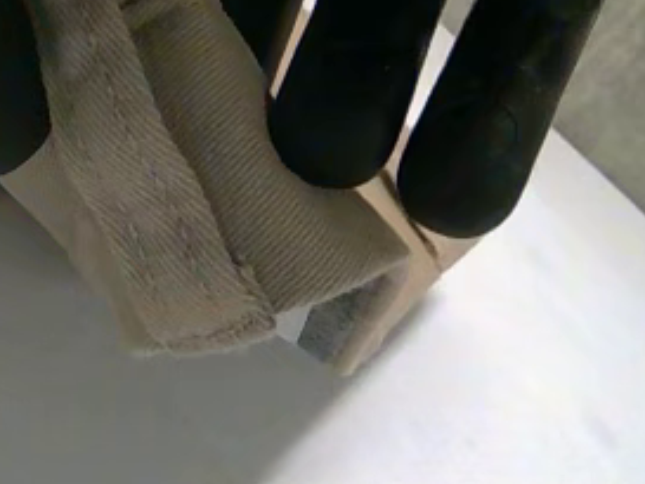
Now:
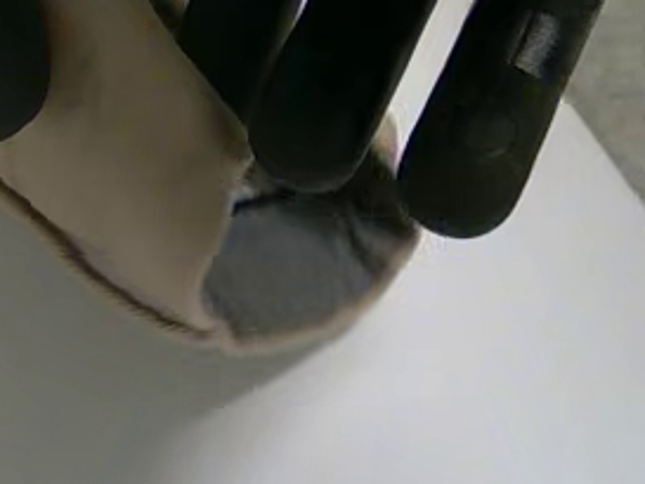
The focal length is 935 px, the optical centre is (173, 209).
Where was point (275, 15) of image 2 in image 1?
on the gripper
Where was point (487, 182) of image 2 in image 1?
on the gripper
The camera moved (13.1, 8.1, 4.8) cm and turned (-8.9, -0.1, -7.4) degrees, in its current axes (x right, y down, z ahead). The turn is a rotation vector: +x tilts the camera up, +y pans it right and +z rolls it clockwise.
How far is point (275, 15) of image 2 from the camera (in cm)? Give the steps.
In image 1: it moves with the camera, so can't triangulate
Estimated depth ≈ 13.8 cm
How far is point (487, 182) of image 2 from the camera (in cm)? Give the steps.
In image 1: it moves with the camera, so can't triangulate
Estimated depth ≈ 11.5 cm
